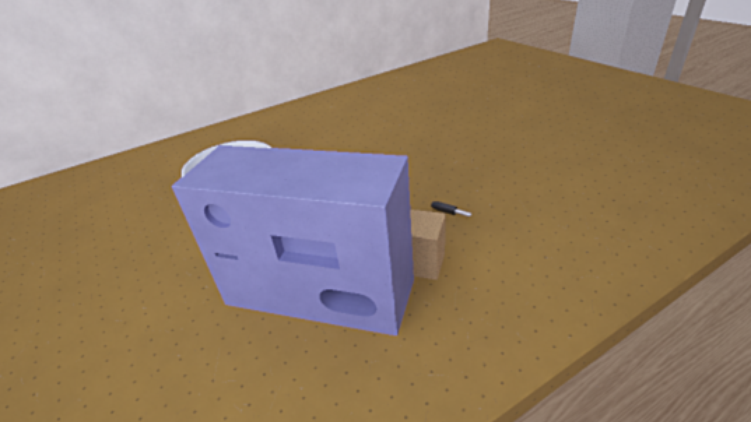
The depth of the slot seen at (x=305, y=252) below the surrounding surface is 1.1 cm.
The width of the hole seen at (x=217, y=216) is 2.3 cm.
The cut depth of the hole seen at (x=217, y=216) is 0.6 cm.
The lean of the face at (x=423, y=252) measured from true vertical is 0 deg.
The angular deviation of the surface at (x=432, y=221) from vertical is 89 deg.
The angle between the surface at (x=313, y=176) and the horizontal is 0 deg.
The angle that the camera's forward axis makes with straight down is 54 deg.
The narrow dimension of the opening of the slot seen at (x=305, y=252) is 2.6 cm.
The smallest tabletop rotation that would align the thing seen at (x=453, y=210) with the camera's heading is 53 deg.
